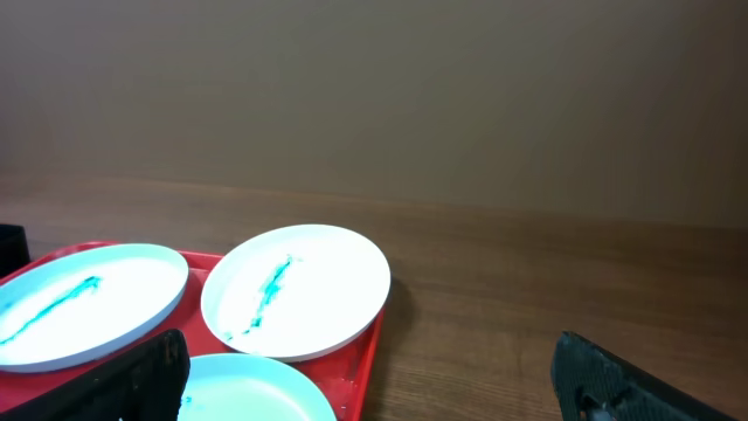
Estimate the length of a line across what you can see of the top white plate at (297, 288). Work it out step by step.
Physical size ≈ 17.8 cm
Edges: (205, 323), (386, 263)
Apparent size = sqrt((386 - 205)^2 + (323 - 263)^2) = 191 px
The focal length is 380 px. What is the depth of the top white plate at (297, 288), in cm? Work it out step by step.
Depth = focal length * physical size / apparent size = 380 * 17.8 / 191 = 35.4 cm
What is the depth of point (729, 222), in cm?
55.4
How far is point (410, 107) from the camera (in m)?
0.570
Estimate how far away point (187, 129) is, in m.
0.655
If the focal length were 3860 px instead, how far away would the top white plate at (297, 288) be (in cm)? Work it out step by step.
Depth = focal length * physical size / apparent size = 3860 * 17.8 / 191 = 359.7 cm
